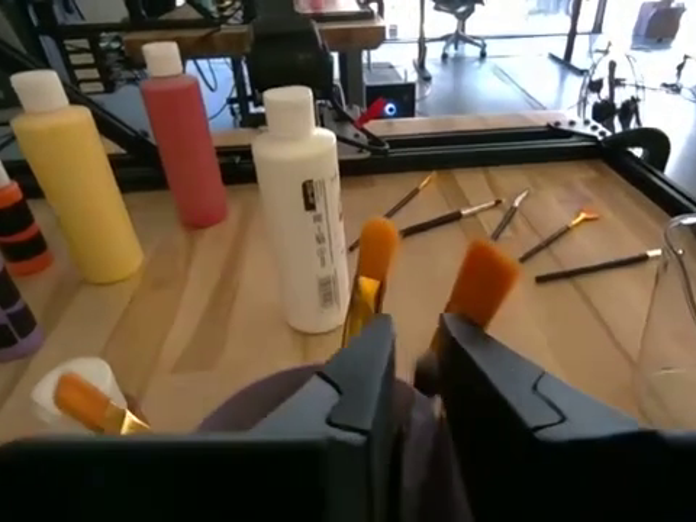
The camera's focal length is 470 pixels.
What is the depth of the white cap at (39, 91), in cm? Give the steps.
Actual size ≈ 2.7 cm
Edges: (32, 71), (46, 111)
Apparent size = √((46 − 32)² + (111 − 71)²) = 42 px
Distance from the camera = focal length × actual size ÷ apparent size = 470 × 2.7 ÷ 42 = 30.2 cm
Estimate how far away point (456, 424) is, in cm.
9.0
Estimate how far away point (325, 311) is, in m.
0.323
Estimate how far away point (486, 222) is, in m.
0.452
